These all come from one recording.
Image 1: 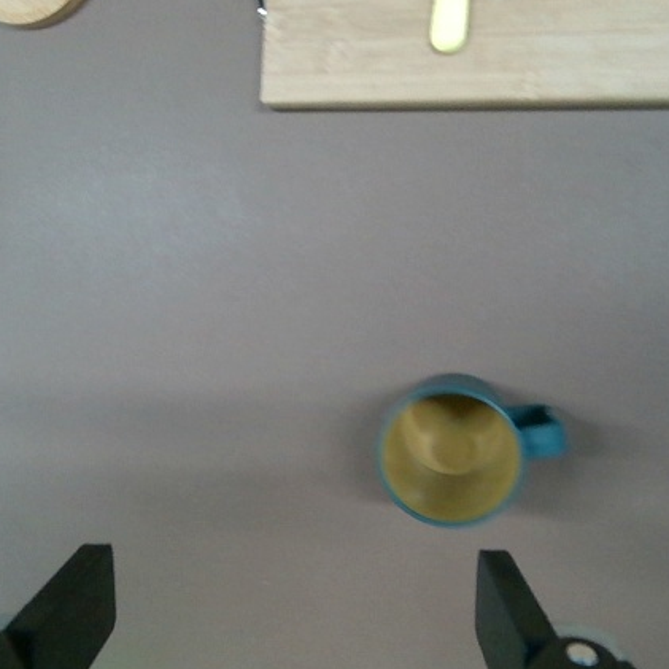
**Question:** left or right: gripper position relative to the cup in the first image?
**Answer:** Left.

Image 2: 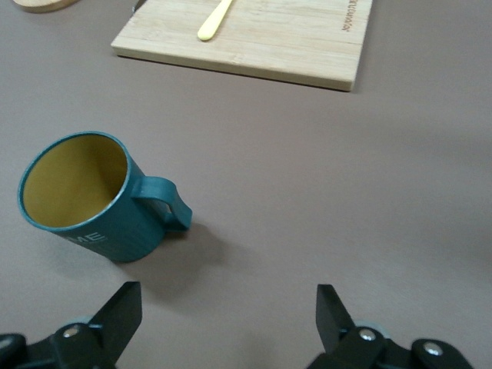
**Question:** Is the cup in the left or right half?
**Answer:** Left.

